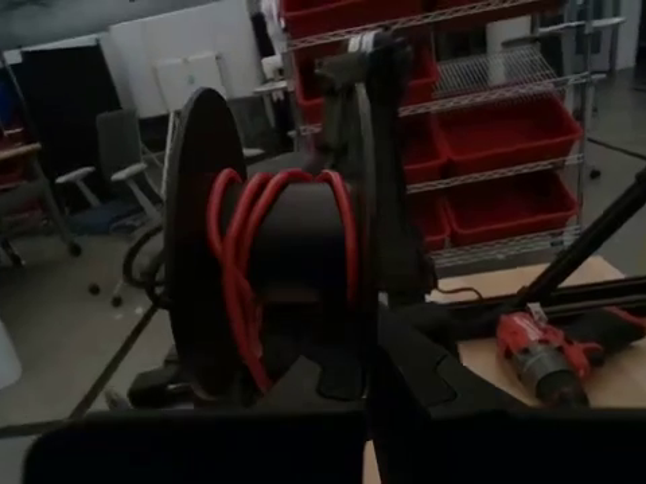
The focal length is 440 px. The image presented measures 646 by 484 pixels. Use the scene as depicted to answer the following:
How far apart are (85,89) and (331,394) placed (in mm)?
4418

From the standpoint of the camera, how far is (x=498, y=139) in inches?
76.72

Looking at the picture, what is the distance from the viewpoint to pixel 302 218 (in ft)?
0.366

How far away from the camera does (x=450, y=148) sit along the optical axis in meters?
1.910

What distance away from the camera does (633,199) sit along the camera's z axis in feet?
1.732

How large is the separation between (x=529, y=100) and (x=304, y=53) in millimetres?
1023

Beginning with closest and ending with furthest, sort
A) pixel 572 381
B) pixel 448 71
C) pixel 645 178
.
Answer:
pixel 572 381 < pixel 645 178 < pixel 448 71

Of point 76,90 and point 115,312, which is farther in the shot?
point 76,90

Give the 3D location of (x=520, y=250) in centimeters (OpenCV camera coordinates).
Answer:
(90.1, 4.0, 197.7)

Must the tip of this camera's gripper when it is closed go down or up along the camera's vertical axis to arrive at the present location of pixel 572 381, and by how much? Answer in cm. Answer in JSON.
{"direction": "down", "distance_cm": 12.9}

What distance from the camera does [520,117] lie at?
196.3cm

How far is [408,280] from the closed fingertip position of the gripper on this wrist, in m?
0.464

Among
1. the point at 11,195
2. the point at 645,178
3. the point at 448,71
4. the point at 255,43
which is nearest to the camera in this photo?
the point at 645,178

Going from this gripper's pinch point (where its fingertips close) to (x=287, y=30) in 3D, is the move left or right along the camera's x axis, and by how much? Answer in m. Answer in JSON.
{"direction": "left", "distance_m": 0.150}

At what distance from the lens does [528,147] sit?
5.928 ft

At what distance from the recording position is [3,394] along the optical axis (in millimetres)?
2130

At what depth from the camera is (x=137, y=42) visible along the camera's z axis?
4.529 m

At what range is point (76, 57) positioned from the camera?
12.219 ft

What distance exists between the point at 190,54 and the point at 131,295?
112.02 inches

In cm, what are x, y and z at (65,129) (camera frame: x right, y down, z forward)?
(-214.1, -93.4, 361.2)

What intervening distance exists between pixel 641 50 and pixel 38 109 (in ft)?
21.132

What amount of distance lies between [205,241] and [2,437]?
7.668 ft

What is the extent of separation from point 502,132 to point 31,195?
340.4 cm

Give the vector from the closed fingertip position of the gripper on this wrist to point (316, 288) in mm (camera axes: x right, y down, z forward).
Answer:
(-12, -8, 2)

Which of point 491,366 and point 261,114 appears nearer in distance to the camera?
point 491,366

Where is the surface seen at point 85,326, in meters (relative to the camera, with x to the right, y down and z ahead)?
(-1.453, 0.515, 2.653)

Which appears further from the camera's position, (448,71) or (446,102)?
(448,71)
